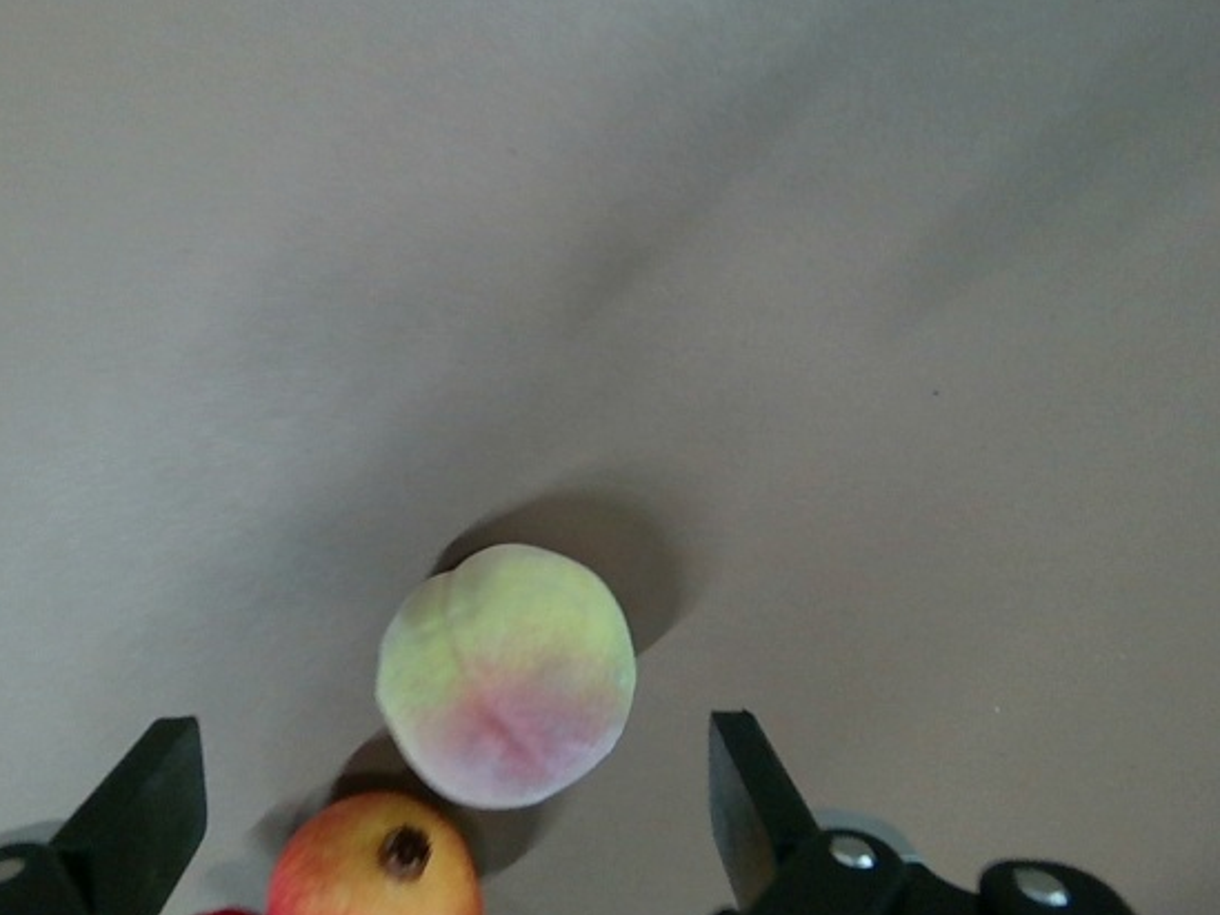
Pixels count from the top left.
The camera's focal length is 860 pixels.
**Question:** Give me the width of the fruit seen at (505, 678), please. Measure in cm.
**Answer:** Approximately 7.4 cm.

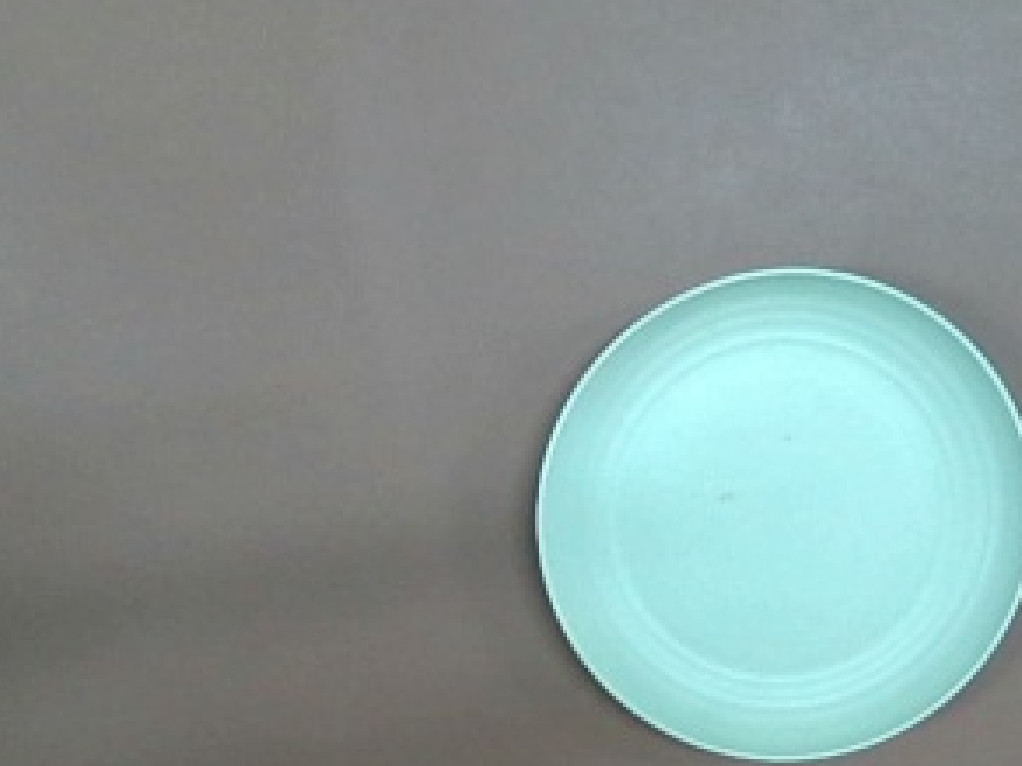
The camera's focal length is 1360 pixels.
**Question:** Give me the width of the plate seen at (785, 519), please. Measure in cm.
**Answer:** Approximately 22.6 cm.

